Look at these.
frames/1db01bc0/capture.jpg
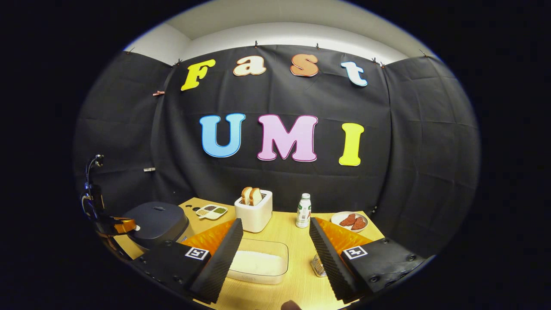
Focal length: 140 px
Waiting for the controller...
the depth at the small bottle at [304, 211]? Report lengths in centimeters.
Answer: About 59.0 cm
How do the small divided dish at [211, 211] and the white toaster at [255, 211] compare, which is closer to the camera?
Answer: The white toaster
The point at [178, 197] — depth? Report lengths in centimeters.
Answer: About 83.0 cm
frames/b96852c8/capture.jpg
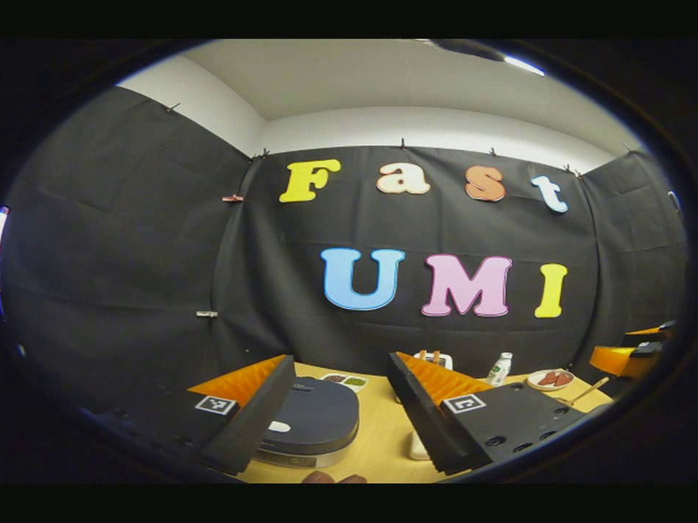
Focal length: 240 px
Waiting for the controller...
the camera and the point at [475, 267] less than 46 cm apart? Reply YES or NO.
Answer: NO
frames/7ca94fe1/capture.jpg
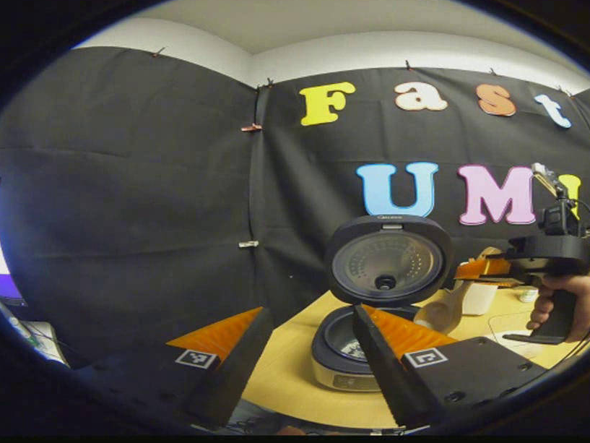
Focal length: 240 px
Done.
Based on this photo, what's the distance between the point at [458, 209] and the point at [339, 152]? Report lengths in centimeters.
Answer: About 59.2 cm
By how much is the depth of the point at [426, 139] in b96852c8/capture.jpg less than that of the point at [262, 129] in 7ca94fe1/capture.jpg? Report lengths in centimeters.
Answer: 19.1 cm
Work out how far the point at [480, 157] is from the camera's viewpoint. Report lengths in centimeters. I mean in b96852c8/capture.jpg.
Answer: About 83.8 cm
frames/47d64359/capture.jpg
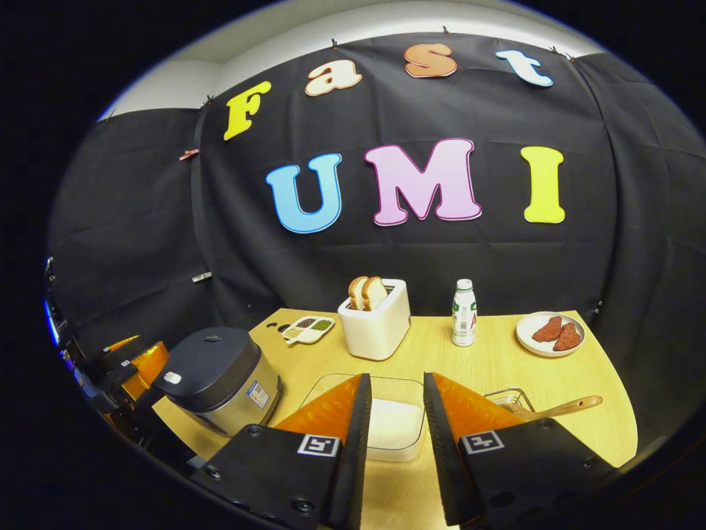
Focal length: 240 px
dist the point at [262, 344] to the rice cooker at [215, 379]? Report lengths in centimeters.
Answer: About 46.4 cm
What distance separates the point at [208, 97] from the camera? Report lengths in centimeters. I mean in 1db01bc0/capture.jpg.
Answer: About 79.1 cm
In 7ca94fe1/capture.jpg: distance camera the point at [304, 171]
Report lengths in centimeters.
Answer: About 105.3 cm
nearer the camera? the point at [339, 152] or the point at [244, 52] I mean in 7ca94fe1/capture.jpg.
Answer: The point at [339, 152]
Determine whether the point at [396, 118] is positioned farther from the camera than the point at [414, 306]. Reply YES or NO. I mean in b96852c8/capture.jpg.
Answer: YES
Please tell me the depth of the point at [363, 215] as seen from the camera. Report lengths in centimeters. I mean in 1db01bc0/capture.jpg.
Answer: About 59.6 cm
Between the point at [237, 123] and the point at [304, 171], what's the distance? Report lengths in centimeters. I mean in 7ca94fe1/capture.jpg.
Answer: About 46.5 cm
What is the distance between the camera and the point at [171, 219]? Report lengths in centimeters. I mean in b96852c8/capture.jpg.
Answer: About 77.6 cm
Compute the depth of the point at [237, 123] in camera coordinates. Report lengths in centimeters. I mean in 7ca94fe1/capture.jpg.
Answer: About 107.1 cm
